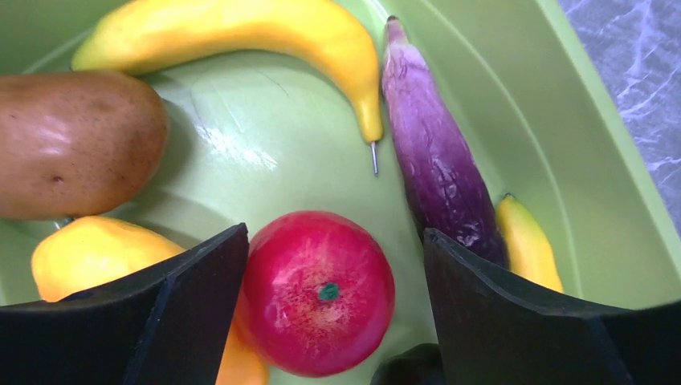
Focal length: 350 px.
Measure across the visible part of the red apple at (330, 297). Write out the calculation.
Real size ≈ 6.5 cm
Edge pixels: (243, 279), (394, 311)
Size in pixels = √((394 − 243)² + (311 − 279)²) = 154 px
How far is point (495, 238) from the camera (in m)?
0.183
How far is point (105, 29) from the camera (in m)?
0.161
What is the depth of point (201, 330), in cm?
10.3
